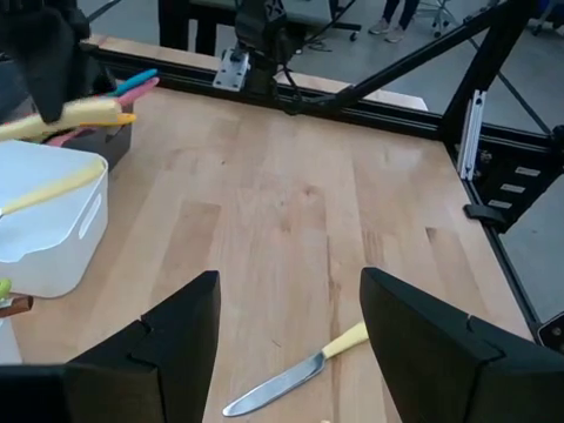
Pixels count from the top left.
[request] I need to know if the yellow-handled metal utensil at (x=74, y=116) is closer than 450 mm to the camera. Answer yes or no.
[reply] Yes.
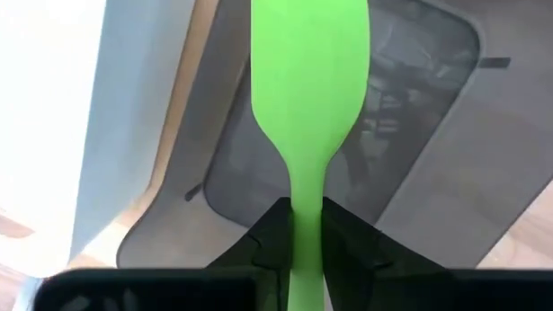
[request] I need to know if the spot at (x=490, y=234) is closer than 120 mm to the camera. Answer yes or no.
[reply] No.
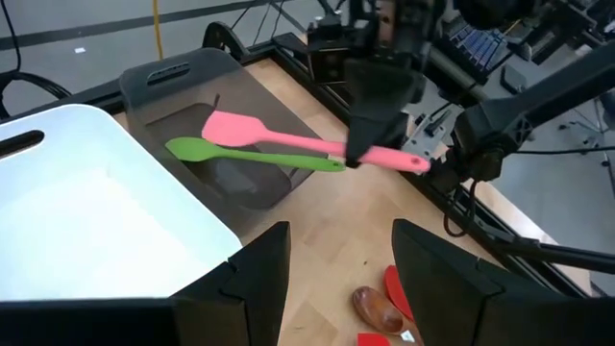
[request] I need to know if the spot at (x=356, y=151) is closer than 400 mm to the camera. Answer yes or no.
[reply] Yes.
